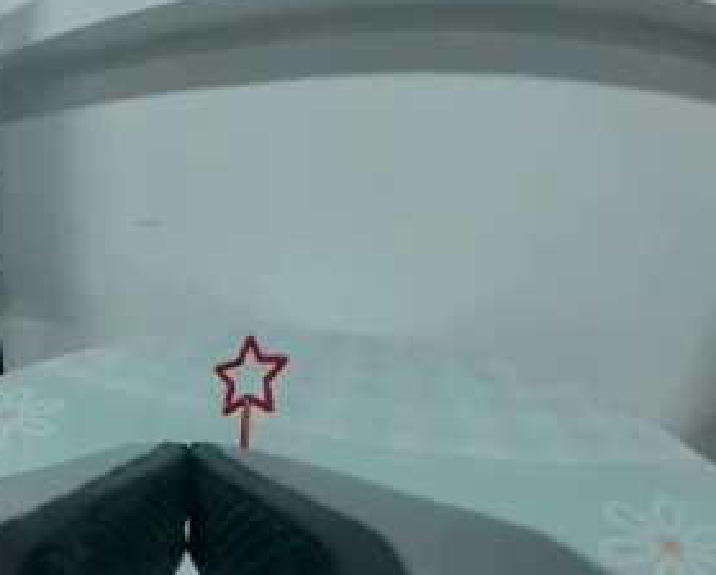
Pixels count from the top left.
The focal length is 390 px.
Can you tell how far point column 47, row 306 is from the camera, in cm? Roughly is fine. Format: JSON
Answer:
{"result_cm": 92}
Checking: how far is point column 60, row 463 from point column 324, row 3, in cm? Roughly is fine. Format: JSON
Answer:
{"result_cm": 95}
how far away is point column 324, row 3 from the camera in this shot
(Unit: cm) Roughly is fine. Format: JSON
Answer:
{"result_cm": 74}
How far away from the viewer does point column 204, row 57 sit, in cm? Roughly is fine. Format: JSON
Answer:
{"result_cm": 80}
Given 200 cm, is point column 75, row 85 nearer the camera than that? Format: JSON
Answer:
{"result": true}
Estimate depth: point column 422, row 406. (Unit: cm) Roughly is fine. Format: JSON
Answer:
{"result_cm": 58}
